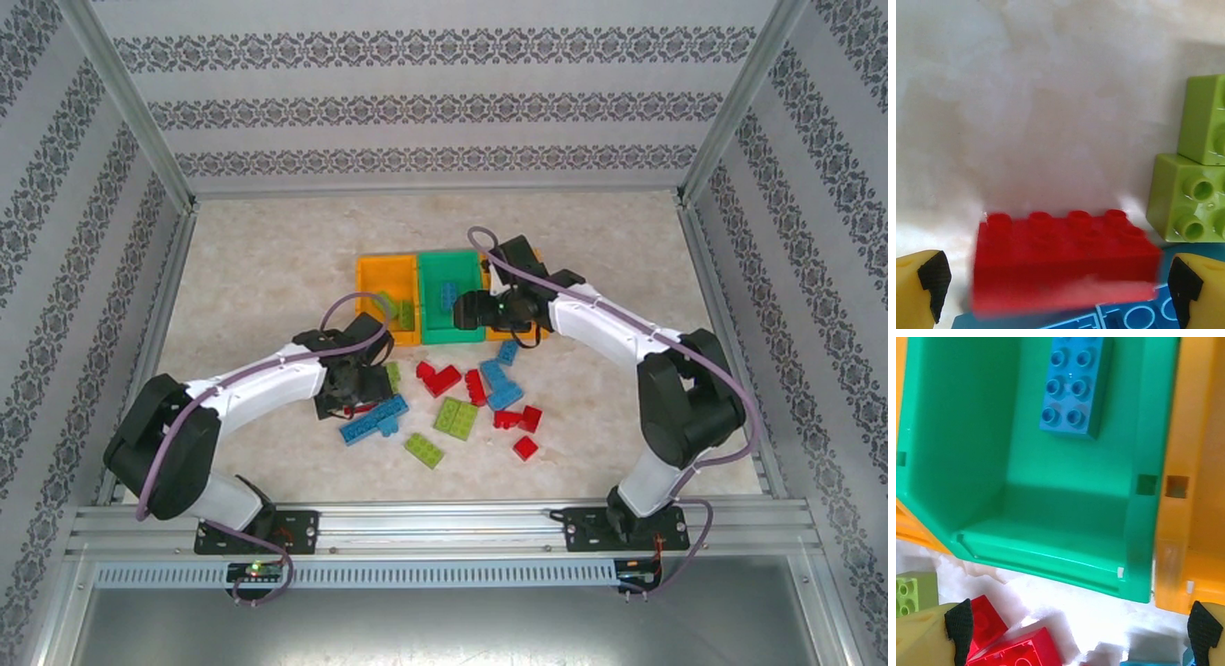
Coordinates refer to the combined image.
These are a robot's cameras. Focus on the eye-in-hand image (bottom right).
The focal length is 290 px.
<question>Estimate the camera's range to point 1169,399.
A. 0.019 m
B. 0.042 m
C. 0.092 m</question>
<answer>C.</answer>
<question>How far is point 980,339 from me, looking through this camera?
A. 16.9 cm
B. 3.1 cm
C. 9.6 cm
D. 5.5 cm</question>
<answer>A.</answer>
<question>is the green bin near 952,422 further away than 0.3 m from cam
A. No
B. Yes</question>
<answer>A.</answer>
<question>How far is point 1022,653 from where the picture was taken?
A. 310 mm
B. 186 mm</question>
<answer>B.</answer>
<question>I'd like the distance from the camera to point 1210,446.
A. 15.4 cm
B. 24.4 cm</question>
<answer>A.</answer>
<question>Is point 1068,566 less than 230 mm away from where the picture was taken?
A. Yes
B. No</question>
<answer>A.</answer>
